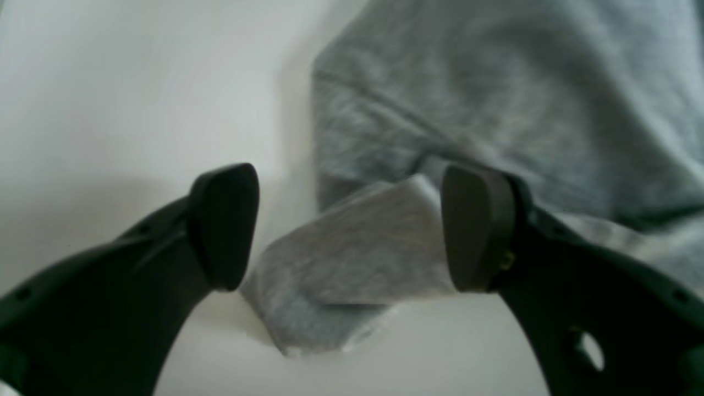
foreground pick, pixel (259,229) vs pixel (471,249)	pixel (471,249)
spatial distance pixel (471,249) to pixel (530,307) (centimetres)	2
pixel (530,307) vs pixel (54,179) closest	pixel (530,307)
pixel (561,110) camera distance (centimetres)	13
lens-to-pixel (267,37) distance (centimetres)	19
pixel (416,362) distance to camera (centimetres)	17
